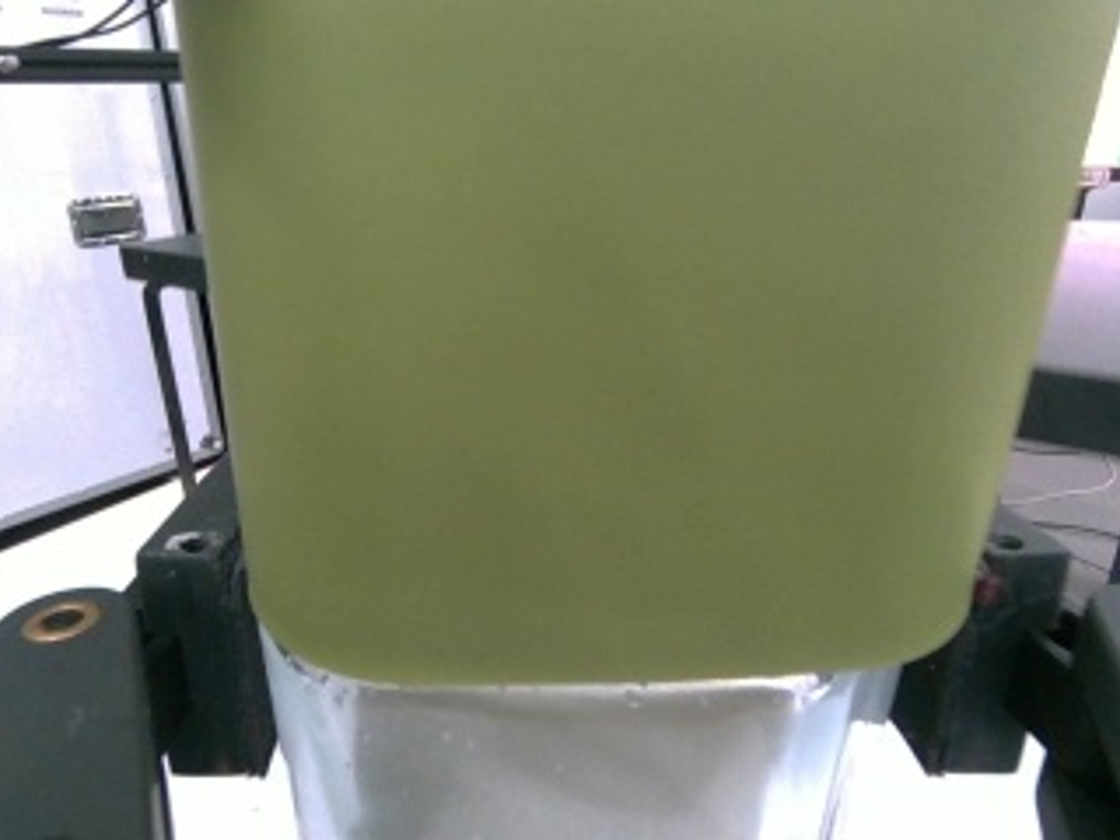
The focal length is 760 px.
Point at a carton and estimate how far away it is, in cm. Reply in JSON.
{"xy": [631, 330], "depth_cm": 5.2}
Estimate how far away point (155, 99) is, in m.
1.733
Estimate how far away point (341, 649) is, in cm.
6.0
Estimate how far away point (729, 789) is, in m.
0.066
